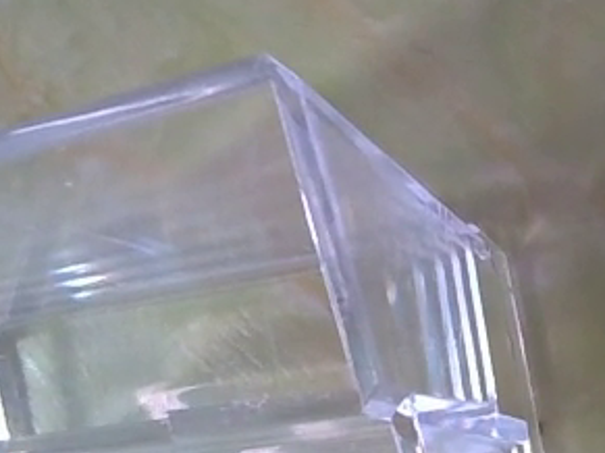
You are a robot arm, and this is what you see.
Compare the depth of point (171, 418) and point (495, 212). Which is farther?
point (171, 418)

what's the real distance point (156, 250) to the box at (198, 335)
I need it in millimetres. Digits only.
17

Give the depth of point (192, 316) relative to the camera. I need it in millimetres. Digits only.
152

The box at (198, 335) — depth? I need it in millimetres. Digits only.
152

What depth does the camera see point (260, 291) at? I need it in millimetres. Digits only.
146

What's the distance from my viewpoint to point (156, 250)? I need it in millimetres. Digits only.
153

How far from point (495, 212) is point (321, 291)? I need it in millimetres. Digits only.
33

